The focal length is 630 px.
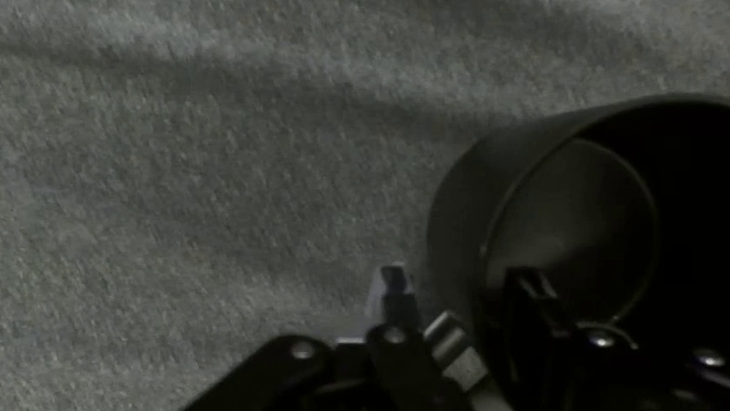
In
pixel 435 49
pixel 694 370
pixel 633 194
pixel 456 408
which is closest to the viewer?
pixel 456 408

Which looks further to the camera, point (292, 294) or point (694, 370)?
point (292, 294)

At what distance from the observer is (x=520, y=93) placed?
238mm

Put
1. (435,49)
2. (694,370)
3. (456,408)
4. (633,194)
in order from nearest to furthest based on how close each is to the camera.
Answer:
(456,408) < (694,370) < (633,194) < (435,49)

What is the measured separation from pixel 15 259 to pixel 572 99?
0.21 metres

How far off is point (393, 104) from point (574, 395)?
13.8 cm

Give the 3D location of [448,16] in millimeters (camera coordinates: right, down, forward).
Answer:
(30, -68, 234)

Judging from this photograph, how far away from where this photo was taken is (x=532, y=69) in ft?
0.78

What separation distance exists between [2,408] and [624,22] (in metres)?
0.27

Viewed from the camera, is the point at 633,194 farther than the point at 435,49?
No

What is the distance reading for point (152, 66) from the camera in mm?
227

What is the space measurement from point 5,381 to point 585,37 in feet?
0.83

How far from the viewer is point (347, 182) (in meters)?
0.24

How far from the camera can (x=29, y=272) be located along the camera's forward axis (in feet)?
0.75

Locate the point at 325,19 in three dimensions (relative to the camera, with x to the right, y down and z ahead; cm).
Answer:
(-1.4, -6.7, 23.1)

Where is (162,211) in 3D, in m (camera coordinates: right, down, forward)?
(-0.075, 0.002, 0.231)

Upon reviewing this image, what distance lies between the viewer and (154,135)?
0.23m

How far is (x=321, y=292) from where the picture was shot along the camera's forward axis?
238mm

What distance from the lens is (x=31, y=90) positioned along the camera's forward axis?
22.5 centimetres

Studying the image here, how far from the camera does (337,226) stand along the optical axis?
0.24 m

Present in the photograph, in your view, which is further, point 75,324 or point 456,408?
point 75,324

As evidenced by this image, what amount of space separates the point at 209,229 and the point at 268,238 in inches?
0.86

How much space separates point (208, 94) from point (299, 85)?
0.108ft
